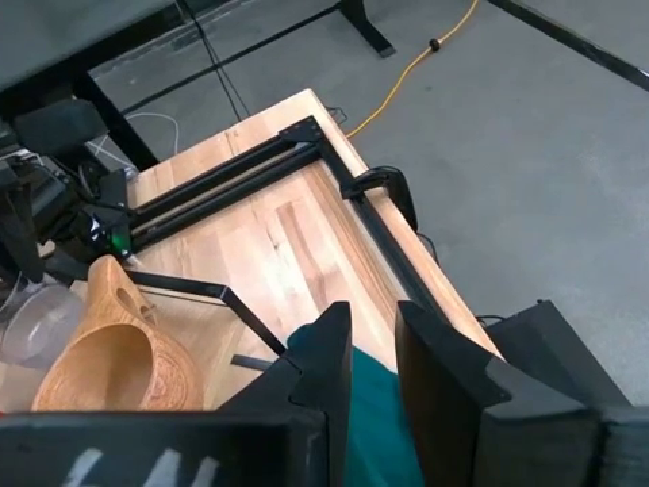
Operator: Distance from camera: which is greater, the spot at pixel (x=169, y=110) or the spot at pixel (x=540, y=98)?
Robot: The spot at pixel (x=169, y=110) is further away.
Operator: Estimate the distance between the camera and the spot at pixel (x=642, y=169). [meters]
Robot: Roughly 1.47 m from the viewpoint.
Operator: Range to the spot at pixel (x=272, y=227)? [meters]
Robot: I'd say 0.61 m.
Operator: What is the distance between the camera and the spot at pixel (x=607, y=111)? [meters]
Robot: Somewhere near 1.67 m.
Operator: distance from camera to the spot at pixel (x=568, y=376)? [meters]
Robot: 0.72 m.
